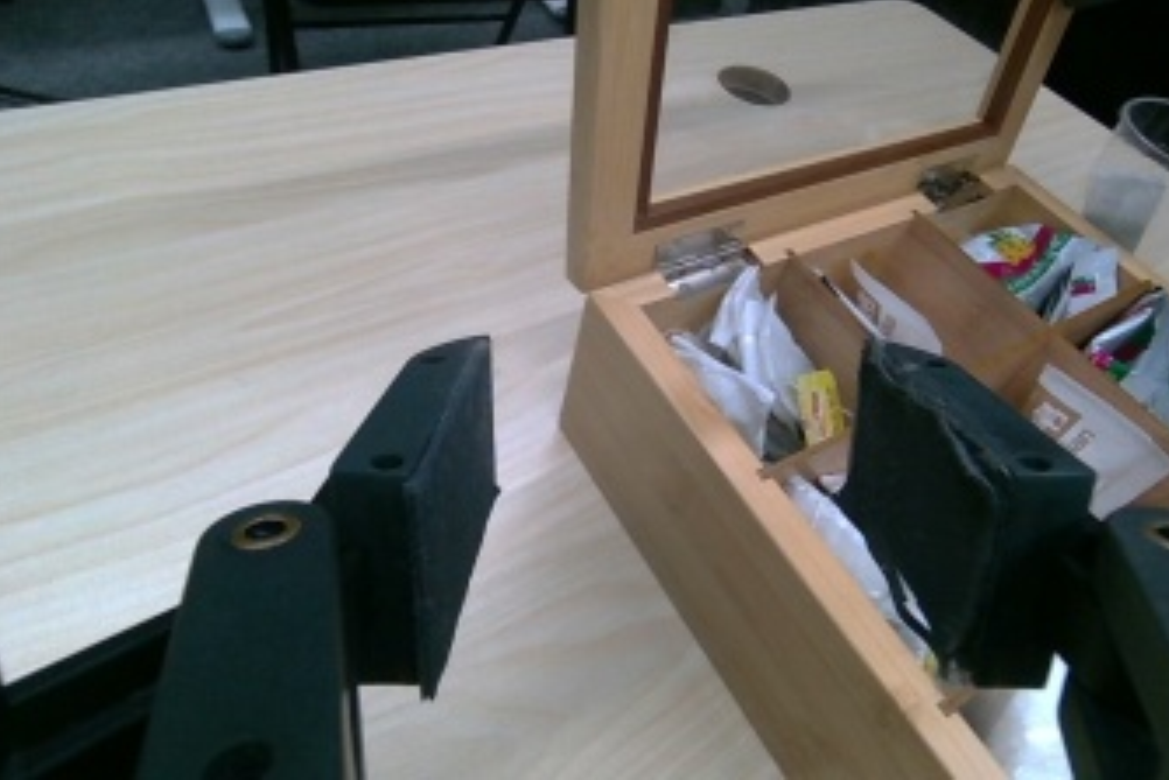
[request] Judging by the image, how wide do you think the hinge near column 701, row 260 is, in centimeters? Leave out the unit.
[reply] 1.9
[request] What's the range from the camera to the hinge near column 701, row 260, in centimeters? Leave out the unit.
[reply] 26.2
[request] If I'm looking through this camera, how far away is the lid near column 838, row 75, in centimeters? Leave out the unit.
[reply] 27.3
